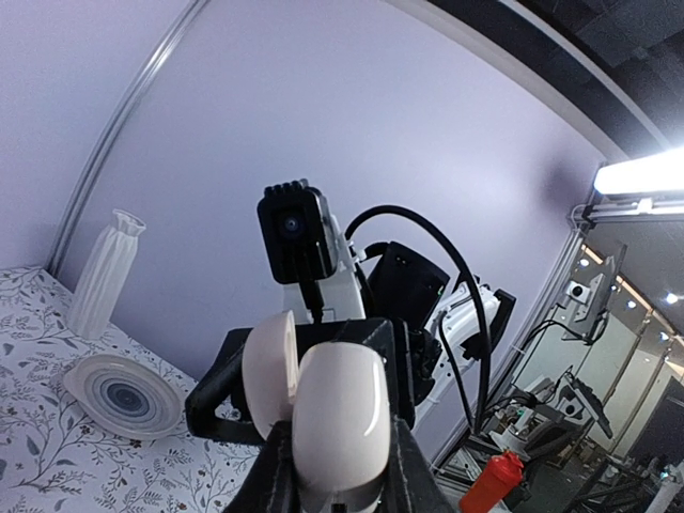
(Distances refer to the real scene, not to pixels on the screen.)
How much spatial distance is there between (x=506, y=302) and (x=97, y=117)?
0.834m

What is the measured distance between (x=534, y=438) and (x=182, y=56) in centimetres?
177.9

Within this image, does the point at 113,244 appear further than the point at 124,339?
No

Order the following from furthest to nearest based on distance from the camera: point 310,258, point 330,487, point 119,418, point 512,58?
point 512,58 > point 119,418 > point 310,258 > point 330,487

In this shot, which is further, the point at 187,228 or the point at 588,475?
the point at 588,475

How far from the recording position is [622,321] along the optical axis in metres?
3.614

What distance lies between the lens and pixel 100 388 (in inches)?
17.86

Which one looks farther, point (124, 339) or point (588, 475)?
point (588, 475)

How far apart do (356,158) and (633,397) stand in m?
4.920

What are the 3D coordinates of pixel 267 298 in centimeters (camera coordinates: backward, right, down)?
(-71.6, -14.1, 9.5)

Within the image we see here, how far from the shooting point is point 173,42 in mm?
677

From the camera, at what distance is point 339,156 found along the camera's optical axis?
0.710 meters

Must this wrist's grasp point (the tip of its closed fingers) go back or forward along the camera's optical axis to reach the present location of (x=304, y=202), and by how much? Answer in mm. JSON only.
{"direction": "forward", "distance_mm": 96}

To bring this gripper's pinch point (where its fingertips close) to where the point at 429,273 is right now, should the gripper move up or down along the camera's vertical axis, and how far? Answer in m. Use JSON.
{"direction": "up", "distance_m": 0.036}

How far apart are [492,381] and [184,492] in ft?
2.171

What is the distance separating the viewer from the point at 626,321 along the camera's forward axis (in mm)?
3612

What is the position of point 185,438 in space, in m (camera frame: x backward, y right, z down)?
(-0.487, -0.240, 0.295)

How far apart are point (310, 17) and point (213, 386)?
2.619 ft

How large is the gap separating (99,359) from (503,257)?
0.809 metres

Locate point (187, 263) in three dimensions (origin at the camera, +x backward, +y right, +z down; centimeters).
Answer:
(-70.8, -31.1, 2.5)

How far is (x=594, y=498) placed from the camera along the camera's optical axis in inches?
86.16

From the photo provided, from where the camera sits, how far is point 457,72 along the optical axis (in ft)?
2.324

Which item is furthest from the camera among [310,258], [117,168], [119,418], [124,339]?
[117,168]

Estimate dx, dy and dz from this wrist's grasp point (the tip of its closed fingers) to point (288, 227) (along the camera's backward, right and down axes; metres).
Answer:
(-0.101, -0.027, -0.065)

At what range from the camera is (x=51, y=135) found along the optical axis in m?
0.514

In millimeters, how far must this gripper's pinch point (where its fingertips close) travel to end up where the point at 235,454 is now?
540

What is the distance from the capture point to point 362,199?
0.716 metres
